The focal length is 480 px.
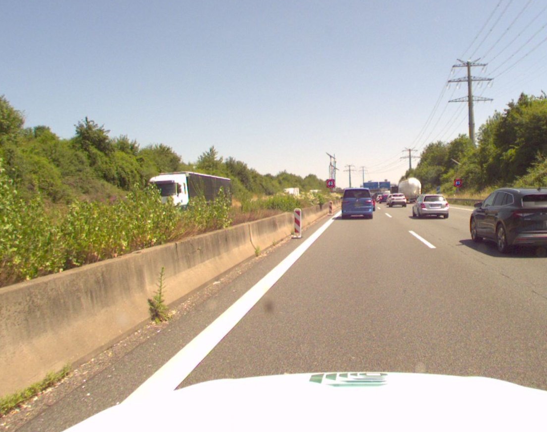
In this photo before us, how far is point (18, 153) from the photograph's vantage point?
4281cm

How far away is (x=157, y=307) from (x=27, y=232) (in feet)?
6.88

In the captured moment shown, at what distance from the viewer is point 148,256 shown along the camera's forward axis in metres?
6.59

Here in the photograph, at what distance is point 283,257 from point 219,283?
3452mm

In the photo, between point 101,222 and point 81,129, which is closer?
point 101,222

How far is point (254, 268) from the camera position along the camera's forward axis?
10058 mm

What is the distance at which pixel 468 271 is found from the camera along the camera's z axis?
8798 millimetres

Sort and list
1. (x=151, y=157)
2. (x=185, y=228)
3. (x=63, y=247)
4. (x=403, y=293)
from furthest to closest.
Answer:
(x=151, y=157), (x=185, y=228), (x=403, y=293), (x=63, y=247)

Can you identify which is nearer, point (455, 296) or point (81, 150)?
point (455, 296)

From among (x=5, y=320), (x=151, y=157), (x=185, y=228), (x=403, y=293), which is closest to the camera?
(x=5, y=320)

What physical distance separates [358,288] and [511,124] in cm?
6215

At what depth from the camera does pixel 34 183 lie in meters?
40.8

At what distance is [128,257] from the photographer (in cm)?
612

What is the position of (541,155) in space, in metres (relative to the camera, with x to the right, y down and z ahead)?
(28.86, -6.34, 47.86)

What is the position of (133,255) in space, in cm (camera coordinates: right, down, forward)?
(-165, 46, 621)

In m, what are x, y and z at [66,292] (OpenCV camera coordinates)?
(-1.87, 0.69, 4.84)

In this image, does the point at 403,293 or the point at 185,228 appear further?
the point at 185,228

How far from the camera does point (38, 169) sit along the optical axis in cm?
4305

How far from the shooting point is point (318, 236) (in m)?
17.5

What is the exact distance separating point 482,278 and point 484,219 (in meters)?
5.25

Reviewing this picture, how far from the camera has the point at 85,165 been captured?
51.0 meters

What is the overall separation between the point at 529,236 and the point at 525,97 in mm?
58594

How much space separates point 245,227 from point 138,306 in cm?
609
